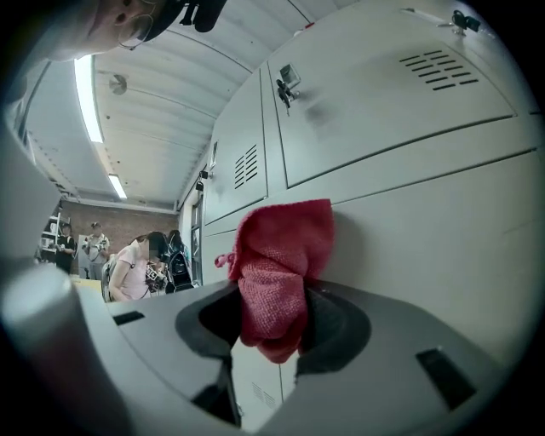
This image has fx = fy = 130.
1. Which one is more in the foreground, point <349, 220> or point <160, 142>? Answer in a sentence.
Point <349, 220> is the nearer one.
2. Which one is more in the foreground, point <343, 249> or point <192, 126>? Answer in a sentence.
Point <343, 249> is the nearer one.
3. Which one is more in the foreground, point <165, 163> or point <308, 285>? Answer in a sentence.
Point <308, 285> is the nearer one.
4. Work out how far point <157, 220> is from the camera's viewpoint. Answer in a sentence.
The camera is 9.6 feet from point <157, 220>.
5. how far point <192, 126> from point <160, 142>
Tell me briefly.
1.9 feet or so.
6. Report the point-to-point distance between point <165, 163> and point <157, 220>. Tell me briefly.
Approximately 7.1 feet.
